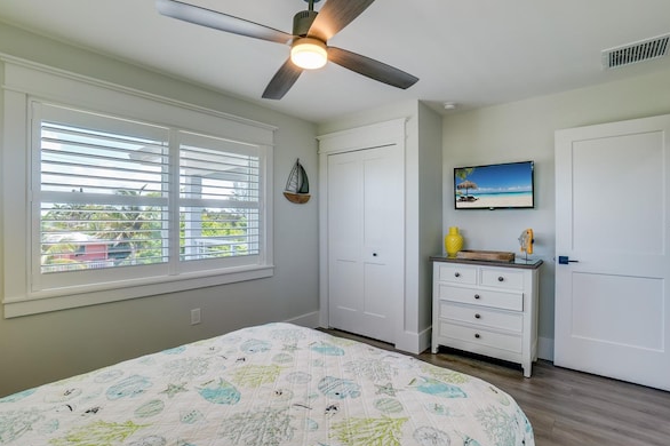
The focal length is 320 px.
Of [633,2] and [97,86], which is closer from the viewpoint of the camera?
[633,2]

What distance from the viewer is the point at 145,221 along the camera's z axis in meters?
2.51

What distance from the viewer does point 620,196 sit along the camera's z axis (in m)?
2.52

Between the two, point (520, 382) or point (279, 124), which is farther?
point (279, 124)

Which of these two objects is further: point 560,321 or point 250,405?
point 560,321

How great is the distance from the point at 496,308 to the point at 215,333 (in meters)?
2.55

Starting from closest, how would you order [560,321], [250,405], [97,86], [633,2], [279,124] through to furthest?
[250,405], [633,2], [97,86], [560,321], [279,124]

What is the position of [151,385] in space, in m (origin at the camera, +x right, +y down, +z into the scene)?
(-0.72, 0.64, 1.27)

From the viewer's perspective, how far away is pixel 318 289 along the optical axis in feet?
12.9

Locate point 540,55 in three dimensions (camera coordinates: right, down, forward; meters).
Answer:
(1.46, -1.19, 2.23)

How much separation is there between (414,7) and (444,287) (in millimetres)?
2342

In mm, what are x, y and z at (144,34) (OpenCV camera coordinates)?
(-1212, -1200, 2078)

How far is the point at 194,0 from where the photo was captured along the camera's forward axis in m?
1.75

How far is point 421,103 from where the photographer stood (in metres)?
3.13

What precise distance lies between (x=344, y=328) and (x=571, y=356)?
2186mm

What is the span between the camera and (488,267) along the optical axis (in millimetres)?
2826

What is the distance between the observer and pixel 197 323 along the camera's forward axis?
2800 mm

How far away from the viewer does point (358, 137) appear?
11.5 ft

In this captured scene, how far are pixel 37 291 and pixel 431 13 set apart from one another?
2.93 m

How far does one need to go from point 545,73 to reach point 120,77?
10.7 ft

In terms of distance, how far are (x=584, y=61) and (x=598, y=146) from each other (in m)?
0.74

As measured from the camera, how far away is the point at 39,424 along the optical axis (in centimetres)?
103

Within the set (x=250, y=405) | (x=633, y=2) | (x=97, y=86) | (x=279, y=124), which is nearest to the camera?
(x=250, y=405)
